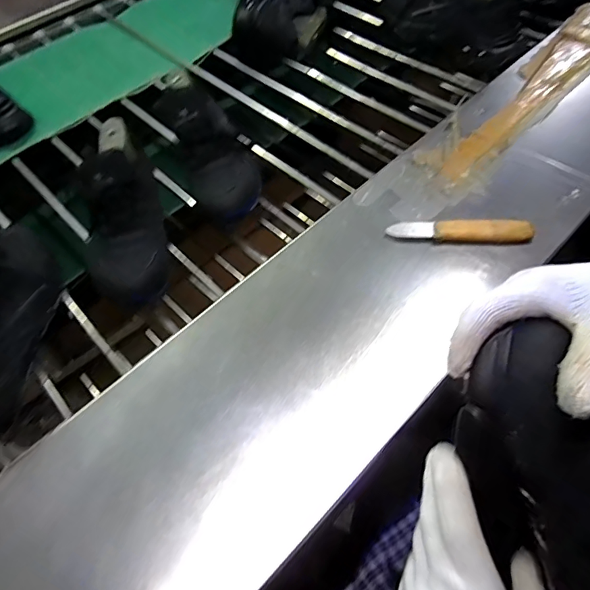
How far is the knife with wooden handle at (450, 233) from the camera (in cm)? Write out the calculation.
Opposite edges: (385, 231), (534, 231)
True size ≈ 17.2 cm
Size in the image = 534 − 385 = 149 px
Focal length ≈ 460 px
Depth = focal length × true size ÷ size in the image = 460 × 17.2 ÷ 149 = 53.1 cm
